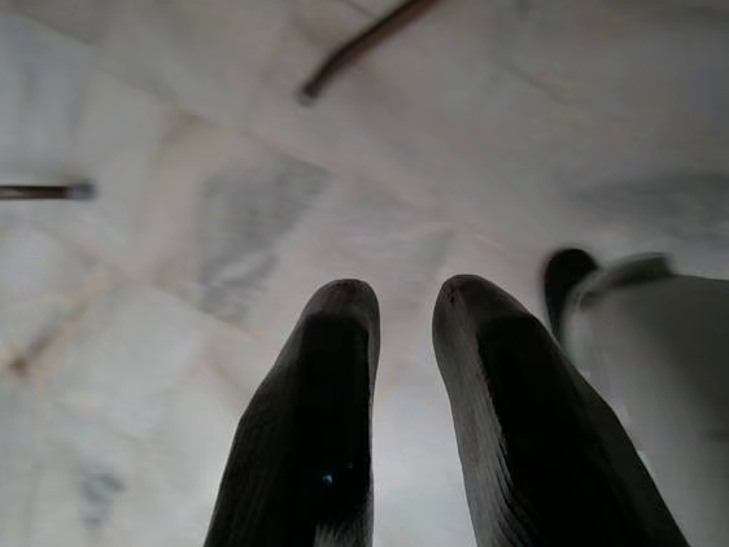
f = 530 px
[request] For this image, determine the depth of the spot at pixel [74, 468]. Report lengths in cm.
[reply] 86.0
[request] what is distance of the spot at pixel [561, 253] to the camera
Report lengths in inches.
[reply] 24.5
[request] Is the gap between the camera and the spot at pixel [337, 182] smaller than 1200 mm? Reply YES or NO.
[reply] YES.
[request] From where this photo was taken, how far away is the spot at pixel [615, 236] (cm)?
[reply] 61.3
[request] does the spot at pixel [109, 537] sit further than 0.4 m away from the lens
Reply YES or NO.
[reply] YES.
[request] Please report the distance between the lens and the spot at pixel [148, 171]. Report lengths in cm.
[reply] 82.1
